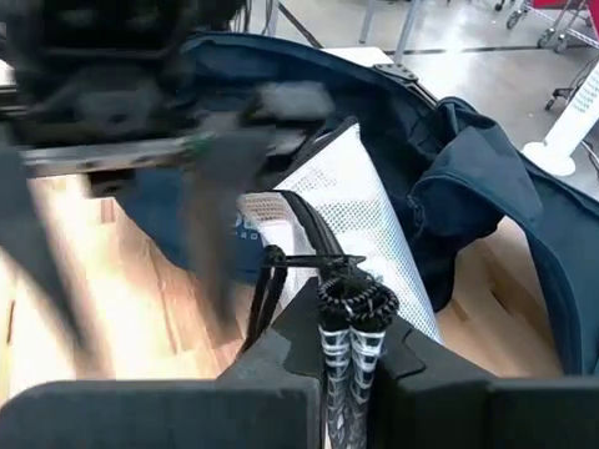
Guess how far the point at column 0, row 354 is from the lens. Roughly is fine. 12 inches
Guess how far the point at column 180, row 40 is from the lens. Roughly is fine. 6 inches
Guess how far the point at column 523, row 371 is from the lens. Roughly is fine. 15 inches
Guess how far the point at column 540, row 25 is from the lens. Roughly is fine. 168 inches
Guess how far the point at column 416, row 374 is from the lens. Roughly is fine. 2 inches
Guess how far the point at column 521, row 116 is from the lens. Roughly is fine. 111 inches
